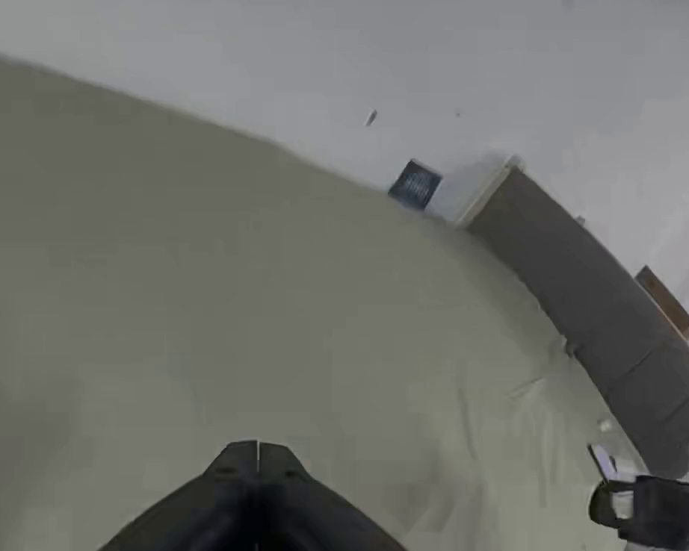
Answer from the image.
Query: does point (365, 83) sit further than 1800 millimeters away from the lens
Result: No.
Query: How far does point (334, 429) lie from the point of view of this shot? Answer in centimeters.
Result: That's 45 centimeters.
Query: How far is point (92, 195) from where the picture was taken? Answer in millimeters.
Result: Depth: 480 millimeters.
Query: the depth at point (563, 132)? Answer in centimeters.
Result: Estimated at 159 centimeters.
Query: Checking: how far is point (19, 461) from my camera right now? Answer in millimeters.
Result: It's about 218 millimeters away.
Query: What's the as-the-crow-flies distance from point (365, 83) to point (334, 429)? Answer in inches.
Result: It comes to 39 inches.
